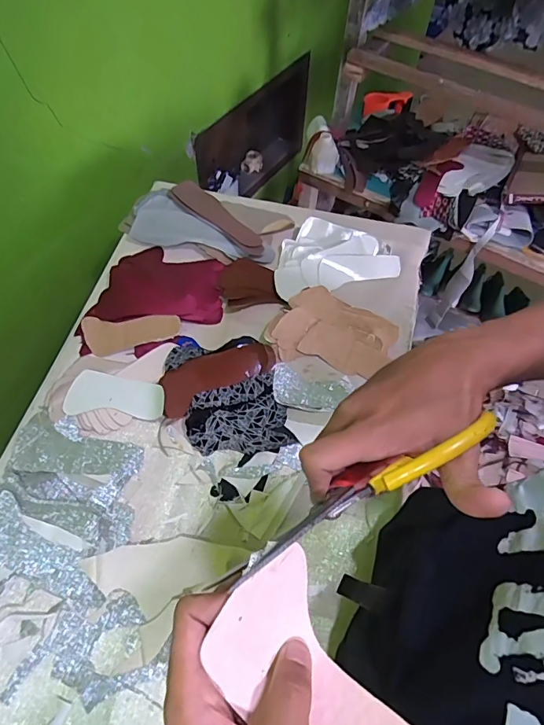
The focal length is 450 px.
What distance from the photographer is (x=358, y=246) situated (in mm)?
888

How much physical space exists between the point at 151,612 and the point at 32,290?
0.789m

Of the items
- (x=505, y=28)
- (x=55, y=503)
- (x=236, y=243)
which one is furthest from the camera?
(x=505, y=28)

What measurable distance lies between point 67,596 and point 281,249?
68.9 centimetres

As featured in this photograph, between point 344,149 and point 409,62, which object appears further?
point 344,149

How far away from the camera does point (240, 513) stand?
65.2 centimetres

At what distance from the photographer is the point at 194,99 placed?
1.431 m

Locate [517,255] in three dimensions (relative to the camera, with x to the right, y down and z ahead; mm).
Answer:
(616, -267, 1123)

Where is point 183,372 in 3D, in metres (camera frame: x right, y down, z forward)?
(-0.144, 0.016, 0.731)

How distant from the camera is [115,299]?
81.4 centimetres

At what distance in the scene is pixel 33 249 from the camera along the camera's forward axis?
102.7cm

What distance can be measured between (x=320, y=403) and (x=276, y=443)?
0.102m

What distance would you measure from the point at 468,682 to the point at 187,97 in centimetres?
159.7

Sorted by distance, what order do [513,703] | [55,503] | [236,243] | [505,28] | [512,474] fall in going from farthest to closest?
1. [512,474]
2. [505,28]
3. [236,243]
4. [55,503]
5. [513,703]

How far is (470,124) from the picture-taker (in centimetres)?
125.4

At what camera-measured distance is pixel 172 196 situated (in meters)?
0.924

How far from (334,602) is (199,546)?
0.643 ft

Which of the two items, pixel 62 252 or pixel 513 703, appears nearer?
pixel 513 703

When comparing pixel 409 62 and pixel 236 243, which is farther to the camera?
pixel 409 62

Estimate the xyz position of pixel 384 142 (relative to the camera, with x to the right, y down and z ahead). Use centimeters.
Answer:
(29.4, -57.7, 117.5)

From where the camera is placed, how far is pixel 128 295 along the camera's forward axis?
0.816 m

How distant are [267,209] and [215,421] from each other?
1.634ft

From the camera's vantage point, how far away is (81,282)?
1166 mm
